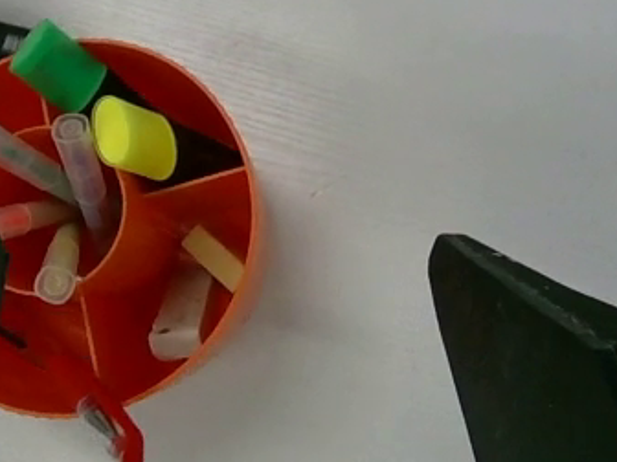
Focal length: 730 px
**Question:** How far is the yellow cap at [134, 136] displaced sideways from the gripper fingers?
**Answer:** 2.7 cm to the left.

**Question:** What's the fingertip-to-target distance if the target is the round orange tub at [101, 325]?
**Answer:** ~13.5 cm.

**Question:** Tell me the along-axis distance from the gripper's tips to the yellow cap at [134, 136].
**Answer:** ~8.3 cm.

